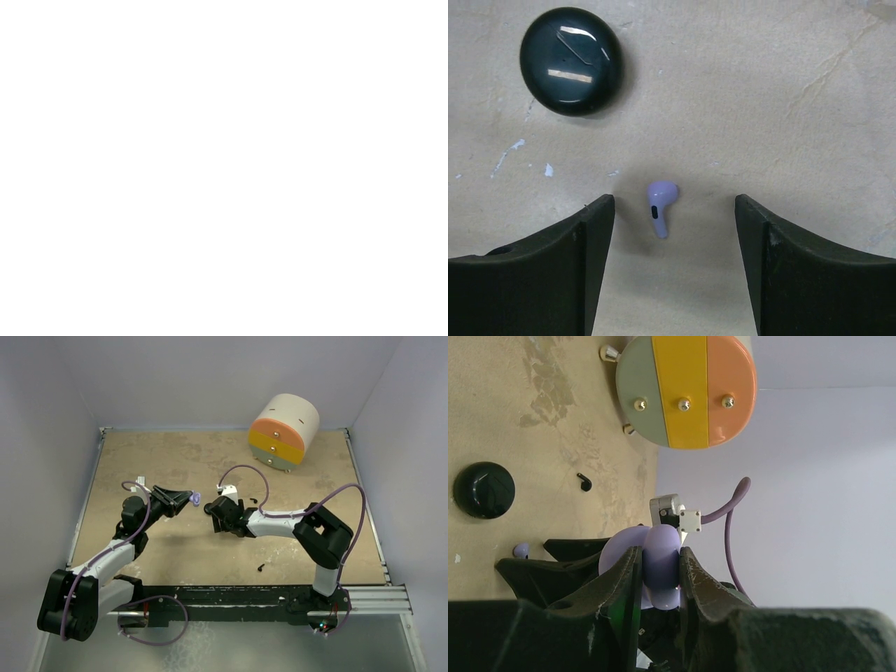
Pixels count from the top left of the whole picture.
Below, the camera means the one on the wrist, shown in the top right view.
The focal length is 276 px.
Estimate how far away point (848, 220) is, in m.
0.153
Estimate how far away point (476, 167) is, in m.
0.154
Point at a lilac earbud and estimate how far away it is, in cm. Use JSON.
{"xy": [660, 206], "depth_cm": 14.8}
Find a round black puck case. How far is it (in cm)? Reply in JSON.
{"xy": [570, 60], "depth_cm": 12.2}
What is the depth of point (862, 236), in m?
0.154
